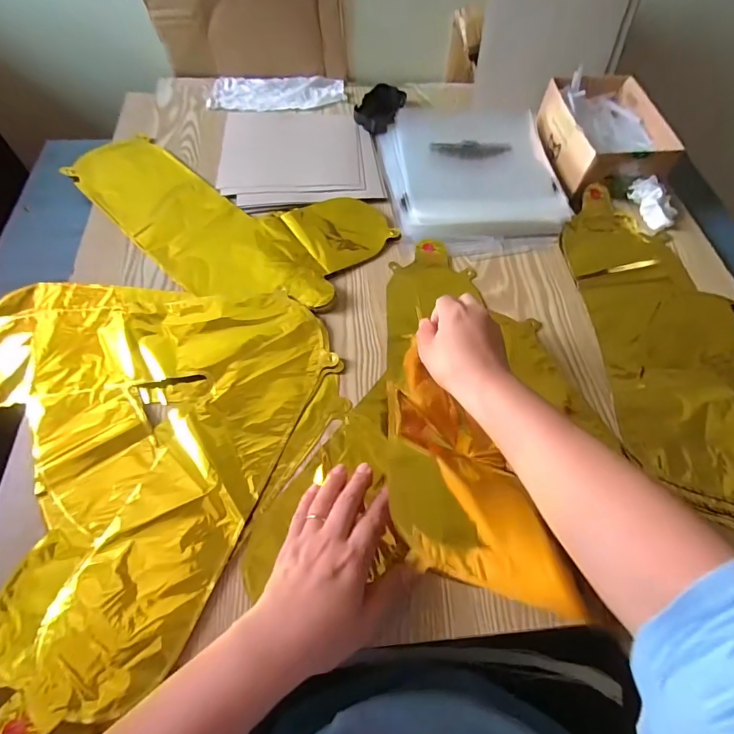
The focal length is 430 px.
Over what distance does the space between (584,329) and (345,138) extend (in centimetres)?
44.7

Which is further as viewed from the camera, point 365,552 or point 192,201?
point 192,201

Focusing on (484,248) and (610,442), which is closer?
(610,442)

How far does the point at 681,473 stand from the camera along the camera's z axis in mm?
404

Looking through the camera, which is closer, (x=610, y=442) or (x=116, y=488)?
(x=116, y=488)

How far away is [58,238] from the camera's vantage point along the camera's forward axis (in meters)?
0.615

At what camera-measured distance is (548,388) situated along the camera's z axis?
0.447 meters

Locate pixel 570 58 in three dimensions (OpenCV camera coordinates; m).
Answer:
(0.313, -0.473, 0.657)

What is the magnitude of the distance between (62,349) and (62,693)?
0.309 m

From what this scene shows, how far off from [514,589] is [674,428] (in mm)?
250

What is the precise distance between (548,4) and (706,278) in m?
0.458

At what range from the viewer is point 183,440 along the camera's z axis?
0.398 meters

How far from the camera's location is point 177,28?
0.657 meters

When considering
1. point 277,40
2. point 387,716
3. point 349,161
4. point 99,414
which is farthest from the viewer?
point 277,40

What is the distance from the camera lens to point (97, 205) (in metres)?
0.558

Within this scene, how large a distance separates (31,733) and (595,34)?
993mm

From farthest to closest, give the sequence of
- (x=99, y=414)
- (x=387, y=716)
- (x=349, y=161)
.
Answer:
(x=349, y=161) > (x=99, y=414) > (x=387, y=716)

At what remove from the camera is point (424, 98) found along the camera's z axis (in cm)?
74.1

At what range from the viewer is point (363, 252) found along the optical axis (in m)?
0.529

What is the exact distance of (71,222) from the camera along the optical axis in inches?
24.69

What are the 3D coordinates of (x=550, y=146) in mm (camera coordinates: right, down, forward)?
(275, -331, 642)

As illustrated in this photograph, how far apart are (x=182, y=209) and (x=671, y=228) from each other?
2.144 ft

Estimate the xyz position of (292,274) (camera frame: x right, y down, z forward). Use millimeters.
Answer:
(-88, -108, 504)
